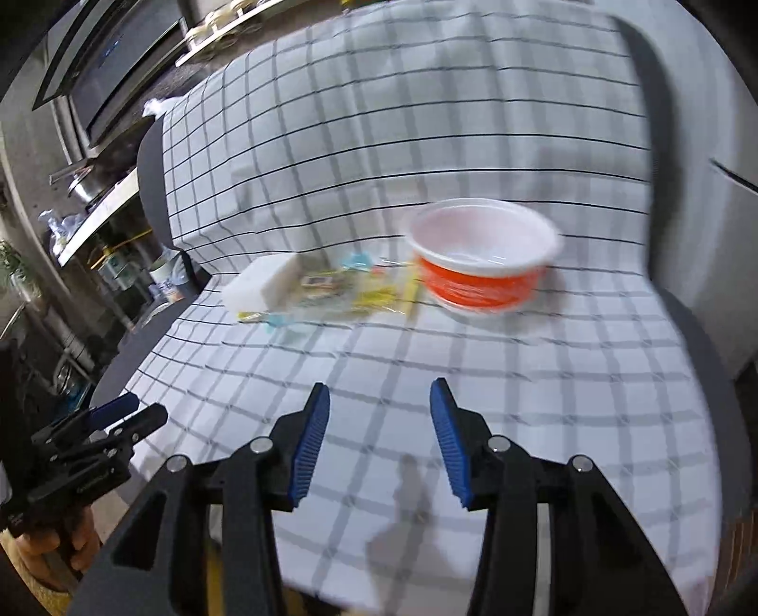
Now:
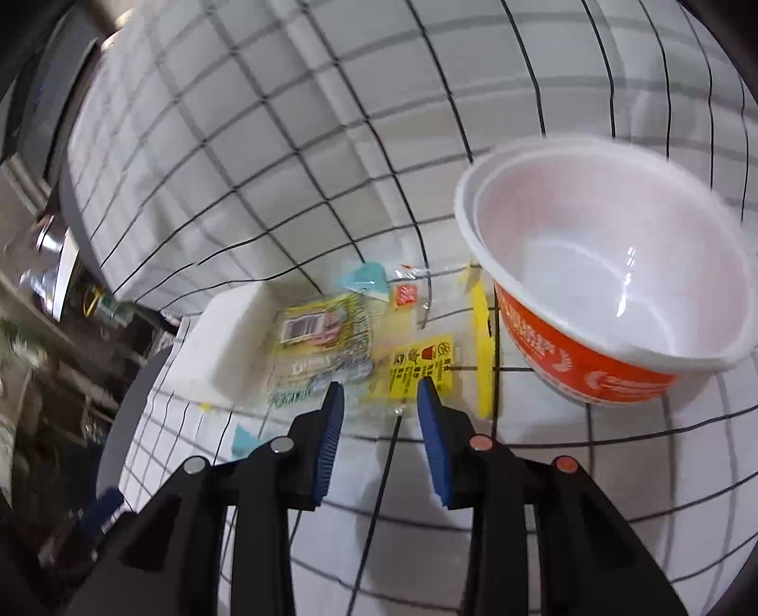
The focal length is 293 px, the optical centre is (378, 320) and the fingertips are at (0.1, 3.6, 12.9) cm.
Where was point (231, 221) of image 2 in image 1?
[291, 212]
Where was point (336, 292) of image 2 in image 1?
[339, 267]
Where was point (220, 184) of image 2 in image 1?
[294, 189]
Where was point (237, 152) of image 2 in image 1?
[310, 176]
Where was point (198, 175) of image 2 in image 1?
[282, 180]
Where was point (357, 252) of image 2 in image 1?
[358, 246]
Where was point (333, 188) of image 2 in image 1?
[355, 208]
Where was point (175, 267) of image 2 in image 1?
[237, 232]
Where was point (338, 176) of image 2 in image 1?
[359, 202]
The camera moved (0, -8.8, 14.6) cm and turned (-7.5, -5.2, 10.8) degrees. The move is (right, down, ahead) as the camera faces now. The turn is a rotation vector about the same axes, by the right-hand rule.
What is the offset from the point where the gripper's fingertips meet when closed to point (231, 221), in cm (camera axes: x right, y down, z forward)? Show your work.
Match in image 1: (291, 212)
Lens distortion: too large to triangulate
Depth by eye ≈ 18.0 cm
Right of the camera ≈ -10.4 cm
Down from the camera ≈ -6.9 cm
Offset = (right, down, depth) − fingertips = (-10.4, -6.9, 18.0) − (0.1, 3.6, 12.9) = (-10.5, -10.5, 5.1) cm
If I closed now, would that point be between the fingertips? no
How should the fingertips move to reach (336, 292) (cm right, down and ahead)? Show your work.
Match in image 1: (339, 267)
Lens distortion: small
With the camera's turn undone = (339, 267) rotated by (7.5, 5.2, -10.8) degrees = (352, 233)
Parallax in y = 233 − 292 = -59 px
Pixels from centre = 233 − 320 = -87 px
Depth = (focal length × move down − pixels from centre × move ahead) / parallax = (293 × (-8.8) − (-87) × 14.6) / (-59) = (-2578.4 − (-1270.2)) / (-59) = -1308.2 / (-59) = 22.2 cm
Right of the camera = (x − centre x) × depth / focal length = (336 − 378) × 22.2 / 293 = -3.2 cm
Down from the camera = (y − centre y) × depth / focal length = (292 − 320) × 22.2 / 293 = -2.1 cm
Offset = (right, down, depth) − fingertips = (-3.2, -2.1, 22.2) − (0.1, 3.6, 12.9) = (-3.3, -5.7, 9.3) cm
If I closed now, would that point be between the fingertips? no
